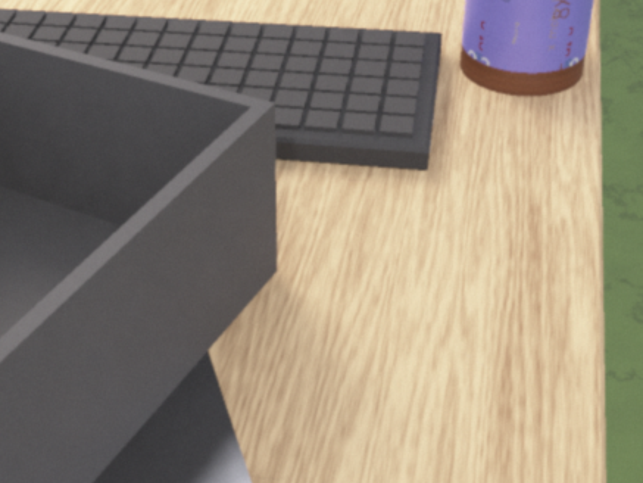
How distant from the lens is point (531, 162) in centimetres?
62.8

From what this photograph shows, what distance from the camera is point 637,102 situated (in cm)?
188.7

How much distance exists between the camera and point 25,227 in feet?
1.88

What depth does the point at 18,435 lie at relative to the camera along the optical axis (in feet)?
1.29

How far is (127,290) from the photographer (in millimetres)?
433

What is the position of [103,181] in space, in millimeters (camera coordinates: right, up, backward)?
(-101, 28, -564)

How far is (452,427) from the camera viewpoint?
1.564 feet

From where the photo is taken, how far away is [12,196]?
59.4 cm

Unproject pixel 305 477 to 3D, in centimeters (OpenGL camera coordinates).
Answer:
(-0.6, -8.7, -45.4)

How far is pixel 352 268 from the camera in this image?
55.6cm

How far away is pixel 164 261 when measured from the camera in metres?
0.45
